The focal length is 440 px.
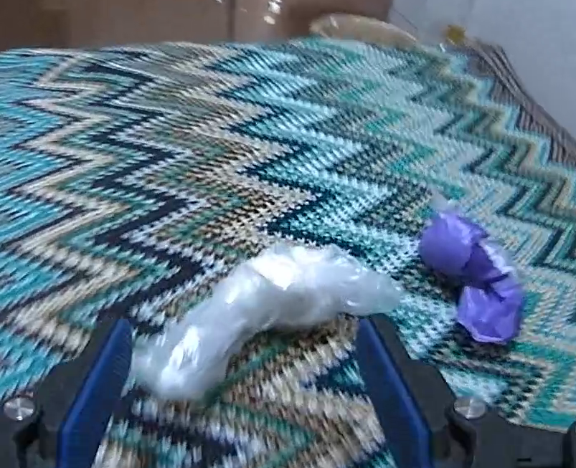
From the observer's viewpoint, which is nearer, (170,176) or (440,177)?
(170,176)

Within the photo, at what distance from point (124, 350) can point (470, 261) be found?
157mm

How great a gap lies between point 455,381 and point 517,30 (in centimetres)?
96.6

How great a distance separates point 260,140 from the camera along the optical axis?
0.28 meters

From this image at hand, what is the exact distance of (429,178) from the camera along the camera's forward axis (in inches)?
10.90

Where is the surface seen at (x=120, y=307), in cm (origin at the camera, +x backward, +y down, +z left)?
(-17.9, 3.3, 7.1)

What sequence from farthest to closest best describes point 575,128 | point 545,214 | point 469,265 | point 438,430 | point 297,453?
1. point 575,128
2. point 545,214
3. point 469,265
4. point 297,453
5. point 438,430

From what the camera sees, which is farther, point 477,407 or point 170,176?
point 170,176

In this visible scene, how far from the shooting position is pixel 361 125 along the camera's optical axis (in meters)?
0.30

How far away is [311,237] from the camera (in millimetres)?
226

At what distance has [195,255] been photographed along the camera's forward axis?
0.21m

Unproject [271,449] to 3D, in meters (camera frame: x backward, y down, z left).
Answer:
(-0.150, 0.080, 0.005)

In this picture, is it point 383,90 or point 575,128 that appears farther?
point 575,128

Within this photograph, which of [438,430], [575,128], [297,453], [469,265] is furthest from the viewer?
[575,128]

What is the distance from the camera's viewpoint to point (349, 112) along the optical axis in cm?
31.4

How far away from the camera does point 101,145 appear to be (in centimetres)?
24.9

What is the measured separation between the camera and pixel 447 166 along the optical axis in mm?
291

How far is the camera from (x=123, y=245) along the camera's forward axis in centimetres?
20.1

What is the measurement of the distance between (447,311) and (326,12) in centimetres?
112.4

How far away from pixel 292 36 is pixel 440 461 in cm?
123.8

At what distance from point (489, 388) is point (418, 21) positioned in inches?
42.57

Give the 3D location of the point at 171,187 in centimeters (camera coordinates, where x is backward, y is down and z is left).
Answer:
(-23.4, -2.5, 6.3)

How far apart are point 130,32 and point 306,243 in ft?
3.55
